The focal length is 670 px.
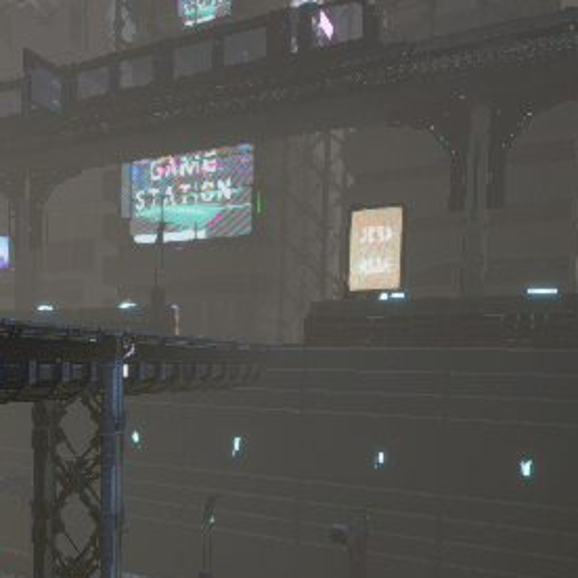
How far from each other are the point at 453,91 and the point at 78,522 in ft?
91.1

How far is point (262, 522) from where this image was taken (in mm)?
30531

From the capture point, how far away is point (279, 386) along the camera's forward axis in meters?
31.1

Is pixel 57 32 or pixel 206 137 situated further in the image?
pixel 57 32

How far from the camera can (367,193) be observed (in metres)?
42.0

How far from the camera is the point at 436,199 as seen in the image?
40.7 m

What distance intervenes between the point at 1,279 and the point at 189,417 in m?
32.0

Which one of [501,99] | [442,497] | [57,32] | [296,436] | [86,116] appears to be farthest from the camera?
[57,32]

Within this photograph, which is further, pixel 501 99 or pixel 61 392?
pixel 501 99

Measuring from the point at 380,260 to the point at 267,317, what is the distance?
320 inches

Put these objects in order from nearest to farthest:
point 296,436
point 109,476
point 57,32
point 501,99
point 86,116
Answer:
point 109,476, point 296,436, point 501,99, point 86,116, point 57,32

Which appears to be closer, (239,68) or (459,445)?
(459,445)

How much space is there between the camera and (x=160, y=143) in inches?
1499

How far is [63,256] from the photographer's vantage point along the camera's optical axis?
178 feet

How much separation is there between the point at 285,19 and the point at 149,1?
65.8ft

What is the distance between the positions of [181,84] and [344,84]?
8176mm

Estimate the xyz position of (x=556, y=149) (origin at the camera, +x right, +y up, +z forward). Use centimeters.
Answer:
(1332, 676, 4056)

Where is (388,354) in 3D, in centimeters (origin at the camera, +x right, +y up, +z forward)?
(396, -298, 2973)

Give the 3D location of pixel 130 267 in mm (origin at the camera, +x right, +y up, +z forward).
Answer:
(-11210, 1458, 46643)

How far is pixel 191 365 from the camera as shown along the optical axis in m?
24.2

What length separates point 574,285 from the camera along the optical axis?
3809cm

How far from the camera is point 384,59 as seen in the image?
31541mm

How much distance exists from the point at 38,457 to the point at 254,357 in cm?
1193
